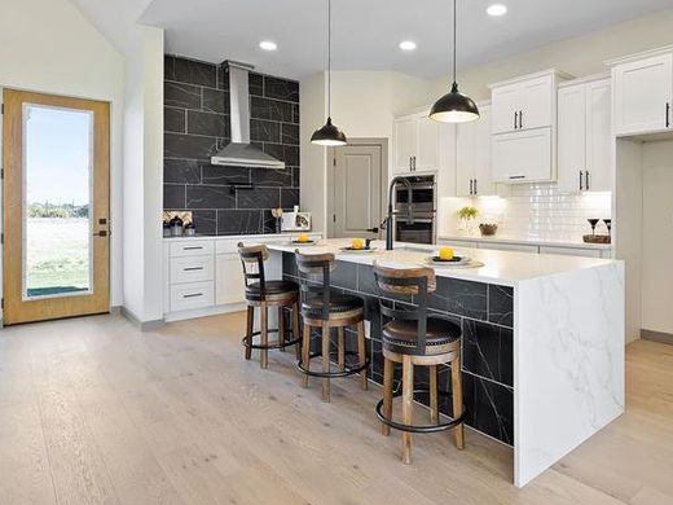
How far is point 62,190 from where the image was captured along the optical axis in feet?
18.1

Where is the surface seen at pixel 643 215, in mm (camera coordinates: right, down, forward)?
(2783, -327, 3925)

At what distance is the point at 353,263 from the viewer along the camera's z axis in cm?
336

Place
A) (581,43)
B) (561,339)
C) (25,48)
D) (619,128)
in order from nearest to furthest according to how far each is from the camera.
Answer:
1. (561,339)
2. (619,128)
3. (581,43)
4. (25,48)

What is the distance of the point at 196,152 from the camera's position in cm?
587

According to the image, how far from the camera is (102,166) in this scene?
18.5 feet

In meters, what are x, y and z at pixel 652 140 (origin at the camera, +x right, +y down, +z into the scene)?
(2.77, -0.97, 3.73)

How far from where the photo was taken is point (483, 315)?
234 centimetres

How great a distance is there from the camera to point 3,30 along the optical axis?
5.07 meters

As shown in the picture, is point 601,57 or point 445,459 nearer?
point 445,459

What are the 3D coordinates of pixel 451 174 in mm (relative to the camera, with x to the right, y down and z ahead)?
(1338, -906, 5321)

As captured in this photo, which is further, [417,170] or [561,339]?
[417,170]

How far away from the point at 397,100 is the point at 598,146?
109 inches

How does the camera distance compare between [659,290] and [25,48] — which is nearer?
[659,290]

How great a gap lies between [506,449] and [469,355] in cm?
49

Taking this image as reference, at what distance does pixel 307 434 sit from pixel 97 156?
429 cm

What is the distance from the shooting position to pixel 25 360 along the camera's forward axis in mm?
4267

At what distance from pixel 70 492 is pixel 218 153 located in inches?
162

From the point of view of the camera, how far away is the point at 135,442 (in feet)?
8.99

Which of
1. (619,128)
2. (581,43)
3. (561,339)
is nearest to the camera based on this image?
(561,339)

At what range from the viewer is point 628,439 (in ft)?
7.69

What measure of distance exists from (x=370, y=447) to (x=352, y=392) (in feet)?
2.39

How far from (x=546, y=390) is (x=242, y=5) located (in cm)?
385
